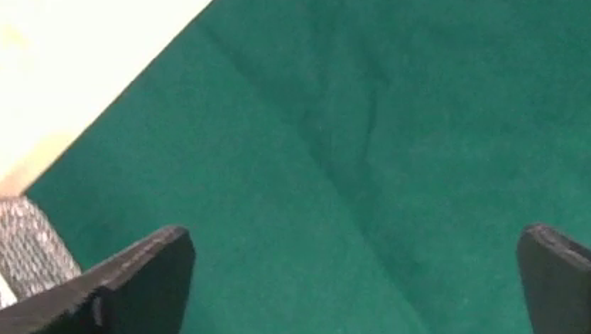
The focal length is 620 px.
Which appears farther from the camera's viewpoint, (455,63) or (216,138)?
(216,138)

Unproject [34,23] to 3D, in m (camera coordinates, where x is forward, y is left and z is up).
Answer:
(0.441, 0.178, 0.099)

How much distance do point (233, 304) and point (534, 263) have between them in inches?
10.92

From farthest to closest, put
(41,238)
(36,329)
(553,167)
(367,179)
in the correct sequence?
(41,238) → (367,179) → (553,167) → (36,329)

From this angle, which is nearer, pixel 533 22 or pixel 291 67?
pixel 533 22

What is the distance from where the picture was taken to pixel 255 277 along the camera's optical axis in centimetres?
38.2

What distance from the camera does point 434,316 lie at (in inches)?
13.44

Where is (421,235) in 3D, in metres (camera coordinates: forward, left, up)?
(0.342, -0.071, -0.038)

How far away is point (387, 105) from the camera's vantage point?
346 mm

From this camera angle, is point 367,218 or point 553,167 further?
point 367,218

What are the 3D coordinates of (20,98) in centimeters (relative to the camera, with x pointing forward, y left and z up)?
(44.8, 18.9, 4.8)

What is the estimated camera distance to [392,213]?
348mm

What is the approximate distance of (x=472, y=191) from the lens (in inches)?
12.98

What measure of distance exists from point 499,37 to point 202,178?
197 mm

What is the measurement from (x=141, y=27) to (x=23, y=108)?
0.355 feet

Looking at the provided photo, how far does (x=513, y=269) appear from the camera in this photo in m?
0.323

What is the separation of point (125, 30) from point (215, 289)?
17.7 centimetres

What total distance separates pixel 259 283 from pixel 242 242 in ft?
0.088

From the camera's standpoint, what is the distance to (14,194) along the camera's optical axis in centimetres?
45.2

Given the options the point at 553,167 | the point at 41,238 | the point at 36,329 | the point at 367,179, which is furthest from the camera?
the point at 41,238

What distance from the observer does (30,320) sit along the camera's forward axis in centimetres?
9.1

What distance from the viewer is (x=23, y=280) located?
0.391 m

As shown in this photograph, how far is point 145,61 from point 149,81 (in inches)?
0.53
